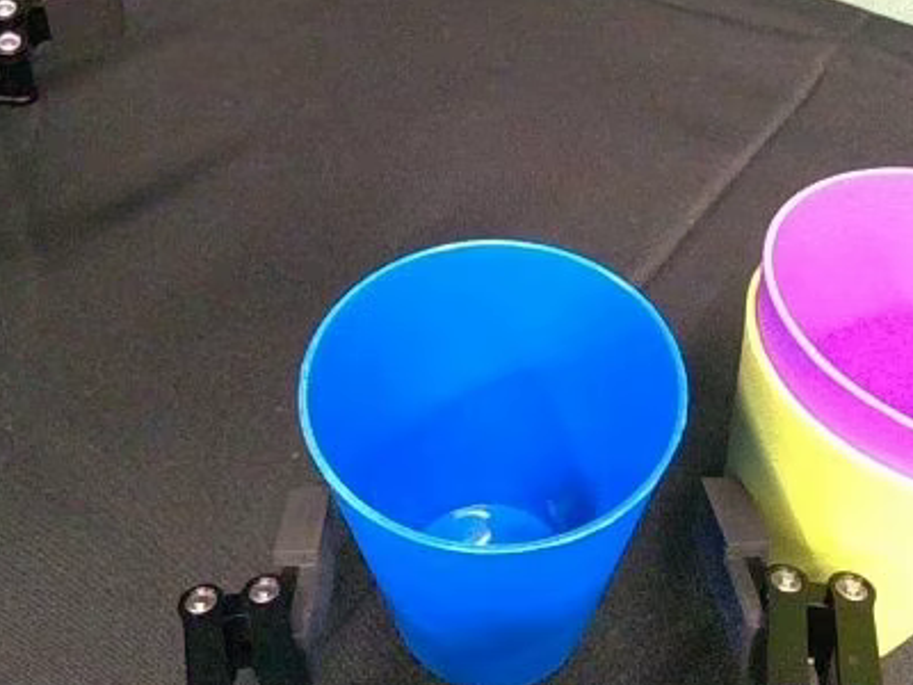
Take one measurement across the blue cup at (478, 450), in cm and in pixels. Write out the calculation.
True span ≈ 5.9 cm
Endpoints: (304, 363), (632, 528)
Span in pixels = √((632 - 304)² + (528 - 363)²) = 367 px
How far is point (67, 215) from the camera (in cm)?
30.3
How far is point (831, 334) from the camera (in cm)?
18.7
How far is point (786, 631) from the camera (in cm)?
12.6
